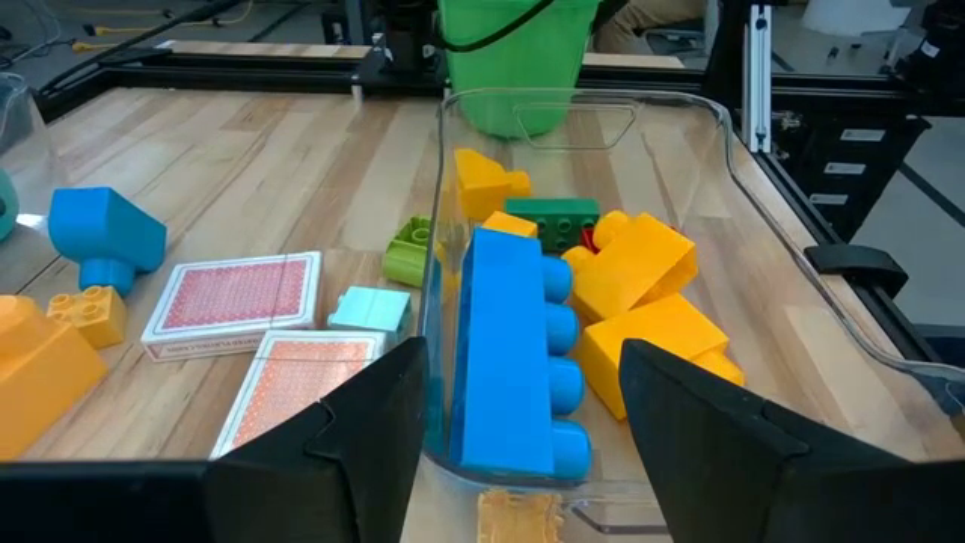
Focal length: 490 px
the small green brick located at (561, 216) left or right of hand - right
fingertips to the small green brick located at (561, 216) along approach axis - 218 mm
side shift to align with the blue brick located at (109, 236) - left: 233 mm
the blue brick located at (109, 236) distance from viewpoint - 285 mm
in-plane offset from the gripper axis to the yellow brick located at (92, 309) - left: 235 mm, down: 57 mm
